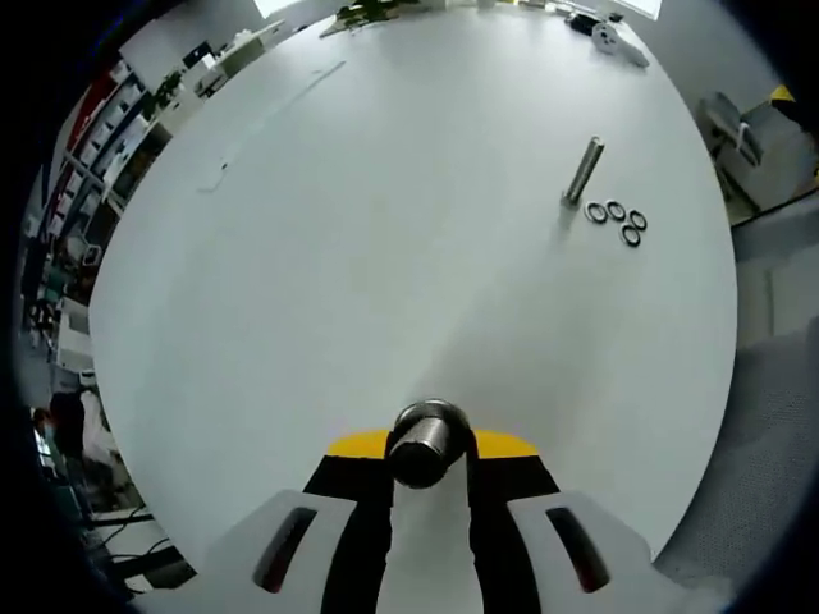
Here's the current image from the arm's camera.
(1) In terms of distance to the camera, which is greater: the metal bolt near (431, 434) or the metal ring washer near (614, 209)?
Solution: the metal ring washer
